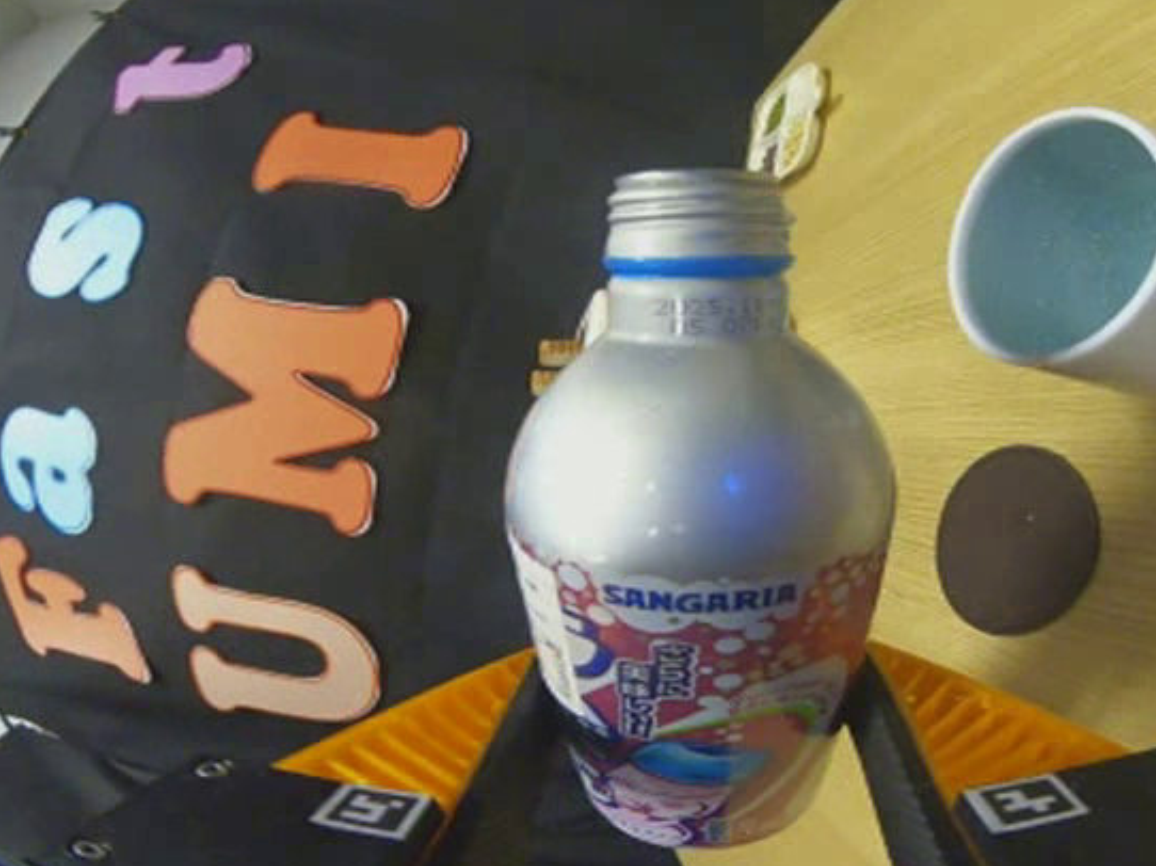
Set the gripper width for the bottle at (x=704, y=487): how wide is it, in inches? Best guess: 2.3 in.
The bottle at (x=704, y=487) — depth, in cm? It's roughly 9.0 cm from the lens.
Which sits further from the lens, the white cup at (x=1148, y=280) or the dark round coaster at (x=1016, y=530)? The dark round coaster, it's more distant.
